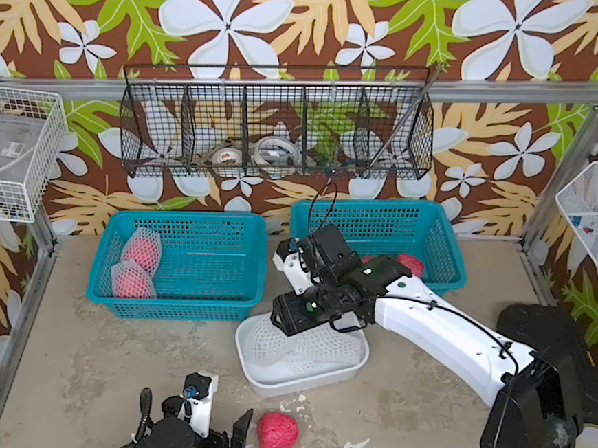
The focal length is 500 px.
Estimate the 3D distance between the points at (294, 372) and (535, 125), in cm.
70.6
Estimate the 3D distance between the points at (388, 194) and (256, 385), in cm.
56.1
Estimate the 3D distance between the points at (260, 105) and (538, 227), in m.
0.754
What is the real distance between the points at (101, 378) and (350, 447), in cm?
49.6
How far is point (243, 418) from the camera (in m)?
0.779
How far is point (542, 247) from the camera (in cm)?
123.3
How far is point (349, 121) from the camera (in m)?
0.990
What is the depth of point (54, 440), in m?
0.915
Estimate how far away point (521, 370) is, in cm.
51.2
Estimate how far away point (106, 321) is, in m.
1.082
